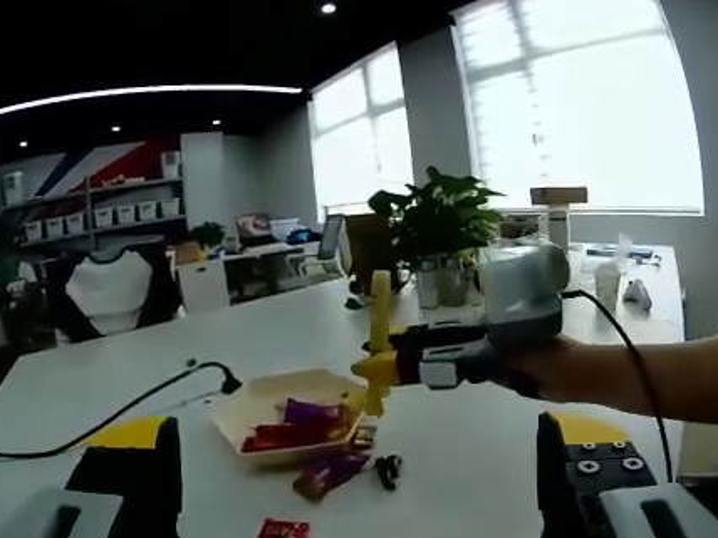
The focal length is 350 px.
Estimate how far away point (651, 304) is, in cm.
60.8
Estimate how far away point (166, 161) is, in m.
4.19
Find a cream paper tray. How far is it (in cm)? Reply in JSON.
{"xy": [254, 399], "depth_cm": 46.5}
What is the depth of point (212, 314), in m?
1.02
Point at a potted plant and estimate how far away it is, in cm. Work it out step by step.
Pixel: (431, 227)
Endpoints: (400, 259), (492, 210)
Apparent size = sqrt((492 - 400)^2 + (259 - 210)^2) = 104 px
True size ≈ 29.0 cm
Distance = focal length * true size / apparent size = 350 * 29.0 / 104 = 97.6 cm
